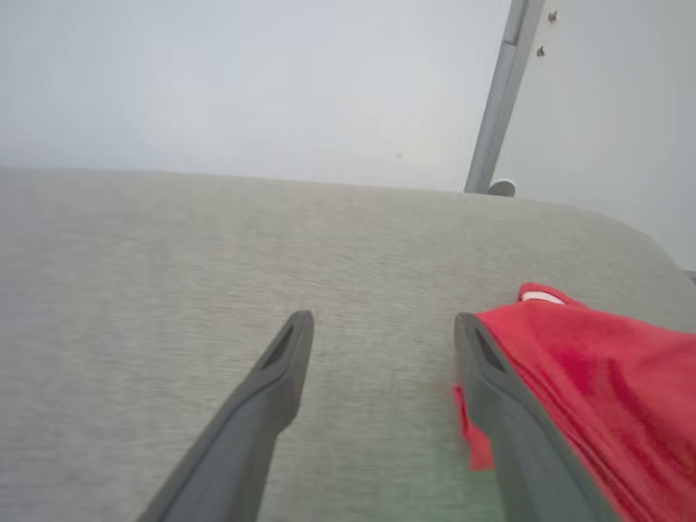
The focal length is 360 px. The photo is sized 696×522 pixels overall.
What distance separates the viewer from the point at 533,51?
0.46 m

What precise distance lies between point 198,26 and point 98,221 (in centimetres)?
26.8

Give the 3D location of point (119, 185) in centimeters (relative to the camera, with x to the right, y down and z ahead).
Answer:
(-20.7, -6.8, 33.9)

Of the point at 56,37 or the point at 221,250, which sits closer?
the point at 221,250

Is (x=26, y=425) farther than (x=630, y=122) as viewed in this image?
No

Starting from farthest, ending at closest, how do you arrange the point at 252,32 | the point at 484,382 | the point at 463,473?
1. the point at 252,32
2. the point at 463,473
3. the point at 484,382

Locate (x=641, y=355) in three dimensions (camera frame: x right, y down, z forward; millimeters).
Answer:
(142, 46, 158)

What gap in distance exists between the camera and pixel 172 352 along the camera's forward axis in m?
0.20

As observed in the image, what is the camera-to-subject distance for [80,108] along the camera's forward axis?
18.99 inches

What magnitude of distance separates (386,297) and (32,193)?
1.077 ft

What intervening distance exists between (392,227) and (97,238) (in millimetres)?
222

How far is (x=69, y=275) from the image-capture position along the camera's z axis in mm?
241

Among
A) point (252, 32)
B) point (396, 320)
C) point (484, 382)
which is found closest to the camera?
point (484, 382)

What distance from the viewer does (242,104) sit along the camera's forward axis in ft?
1.54

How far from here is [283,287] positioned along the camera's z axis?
23.6cm

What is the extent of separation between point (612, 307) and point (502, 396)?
0.22 metres

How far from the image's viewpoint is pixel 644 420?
140 mm

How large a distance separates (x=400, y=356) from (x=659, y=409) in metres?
0.12

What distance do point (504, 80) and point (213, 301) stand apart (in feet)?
1.47

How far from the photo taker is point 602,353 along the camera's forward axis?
0.16 meters

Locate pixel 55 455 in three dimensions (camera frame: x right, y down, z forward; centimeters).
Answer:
(-12.7, 8.5, 16.0)

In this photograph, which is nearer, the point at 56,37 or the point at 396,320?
the point at 396,320

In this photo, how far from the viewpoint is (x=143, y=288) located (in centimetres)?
23.2
